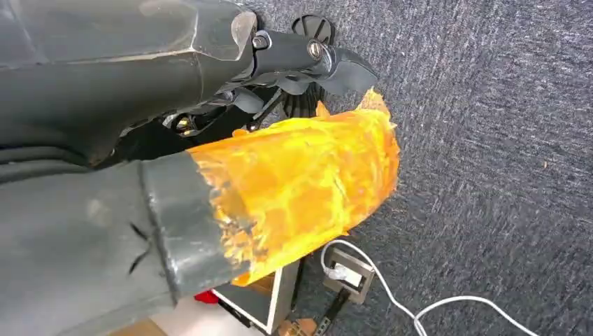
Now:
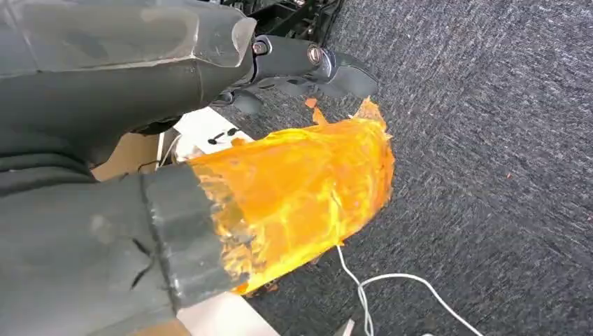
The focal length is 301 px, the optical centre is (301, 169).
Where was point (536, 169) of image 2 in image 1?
[573, 152]
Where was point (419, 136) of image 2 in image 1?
[439, 146]
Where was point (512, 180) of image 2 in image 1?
[550, 169]
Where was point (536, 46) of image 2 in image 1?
[533, 32]
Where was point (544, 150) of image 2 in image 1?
[576, 131]
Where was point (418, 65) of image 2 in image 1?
[419, 78]
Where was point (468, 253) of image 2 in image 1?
[527, 259]
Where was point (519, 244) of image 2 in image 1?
[582, 238]
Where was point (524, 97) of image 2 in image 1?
[537, 83]
